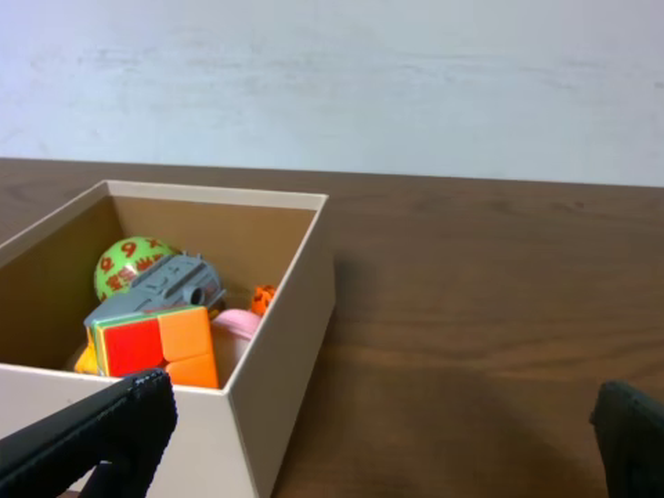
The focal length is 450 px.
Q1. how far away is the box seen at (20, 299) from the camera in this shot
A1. That's 28.4 cm.

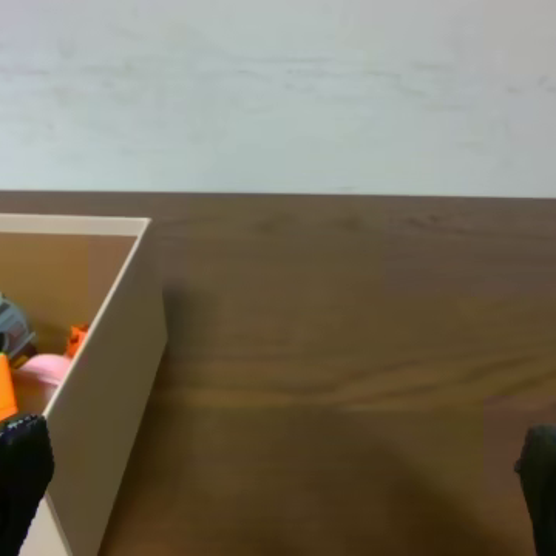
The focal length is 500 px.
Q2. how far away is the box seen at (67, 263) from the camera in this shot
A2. That's 34.4 cm.

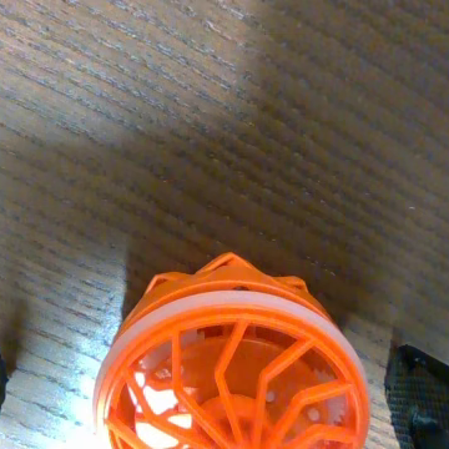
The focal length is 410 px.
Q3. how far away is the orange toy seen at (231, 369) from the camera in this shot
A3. That's 7.0 cm.

